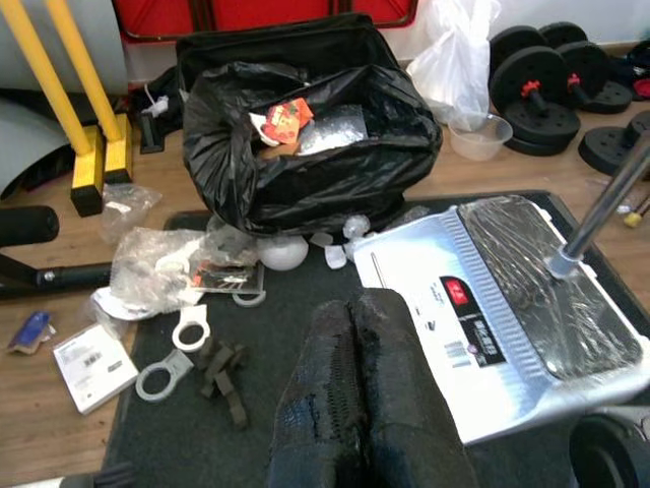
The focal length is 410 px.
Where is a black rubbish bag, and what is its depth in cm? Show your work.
Location: (282, 193)
Edges: (184, 147), (437, 152)
Size in pixels = √((437 − 184)² + (152 − 147)²) = 253 px
Actual size ≈ 47.2 cm
Depth = focal length × actual size ÷ size in pixels = 410 × 47.2 ÷ 253 = 76.5 cm
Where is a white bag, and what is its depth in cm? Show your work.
Location: (450, 71)
Edges: (417, 55), (488, 64)
Size in pixels = √((488 − 417)² + (64 − 55)²) = 72 px
Actual size ≈ 19.9 cm
Depth = focal length × actual size ÷ size in pixels = 410 × 19.9 ÷ 72 = 113.3 cm
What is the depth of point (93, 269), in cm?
77.1
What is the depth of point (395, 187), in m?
0.81
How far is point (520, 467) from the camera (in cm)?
58.5
